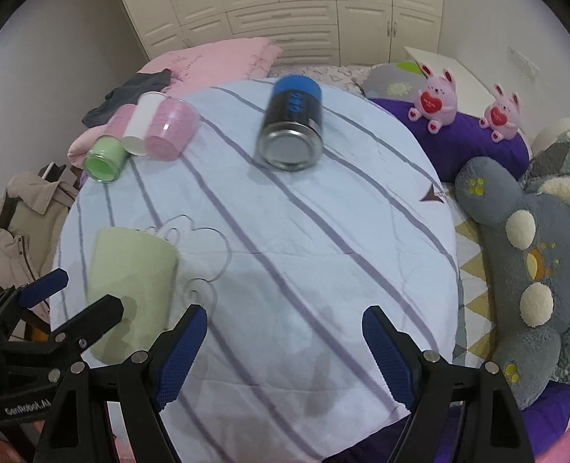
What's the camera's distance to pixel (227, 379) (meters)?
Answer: 0.153
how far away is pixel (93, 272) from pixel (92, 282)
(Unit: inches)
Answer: 0.3
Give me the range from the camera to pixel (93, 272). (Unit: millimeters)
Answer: 139
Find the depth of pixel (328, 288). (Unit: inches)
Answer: 7.0
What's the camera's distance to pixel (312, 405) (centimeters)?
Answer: 13.7
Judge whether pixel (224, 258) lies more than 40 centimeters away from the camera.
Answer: no
